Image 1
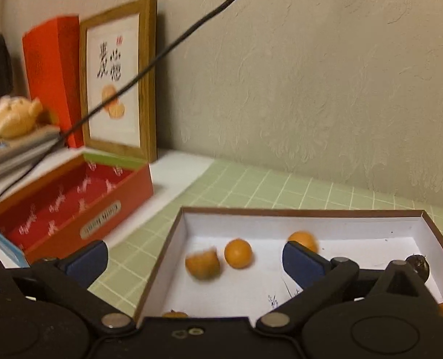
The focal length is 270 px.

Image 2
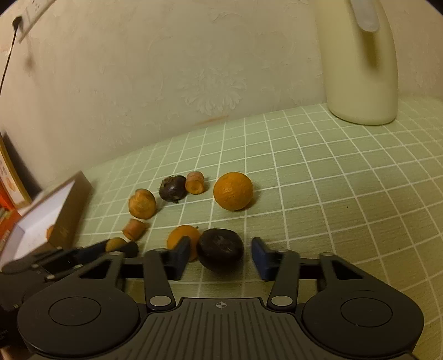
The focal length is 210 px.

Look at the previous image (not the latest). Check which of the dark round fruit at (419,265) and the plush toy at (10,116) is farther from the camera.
The plush toy.

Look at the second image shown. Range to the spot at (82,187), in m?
Estimated at 0.355 m.

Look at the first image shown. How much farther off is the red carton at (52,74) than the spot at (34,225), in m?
The gap is 0.209 m.

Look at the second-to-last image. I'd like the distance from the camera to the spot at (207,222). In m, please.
The depth is 0.325 m.

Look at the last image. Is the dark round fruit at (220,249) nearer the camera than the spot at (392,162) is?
Yes.

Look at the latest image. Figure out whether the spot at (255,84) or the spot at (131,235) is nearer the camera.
Looks like the spot at (131,235).

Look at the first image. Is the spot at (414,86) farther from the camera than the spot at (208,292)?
Yes.

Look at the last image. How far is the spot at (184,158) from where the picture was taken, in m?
0.335 m or so.

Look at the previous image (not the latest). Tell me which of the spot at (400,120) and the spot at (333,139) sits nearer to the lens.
The nearer one is the spot at (400,120).

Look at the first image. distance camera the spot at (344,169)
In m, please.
The depth is 0.444 m.

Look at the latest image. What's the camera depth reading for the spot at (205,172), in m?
It's 0.284 m away.

